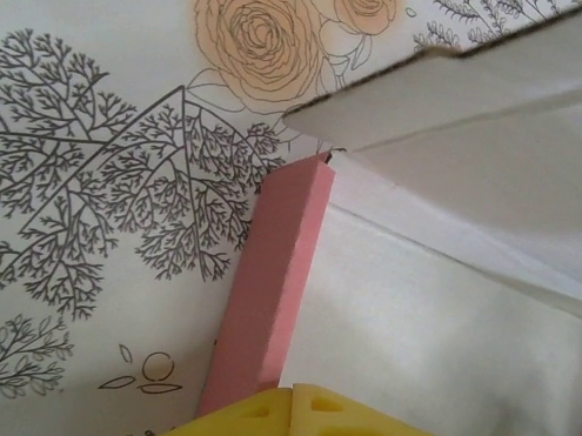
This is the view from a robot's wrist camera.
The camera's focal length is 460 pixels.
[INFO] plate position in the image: Not in frame.
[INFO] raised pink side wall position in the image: (265, 275)
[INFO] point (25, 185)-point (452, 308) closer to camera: Point (25, 185).
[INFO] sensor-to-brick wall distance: Can't see any brick wall.
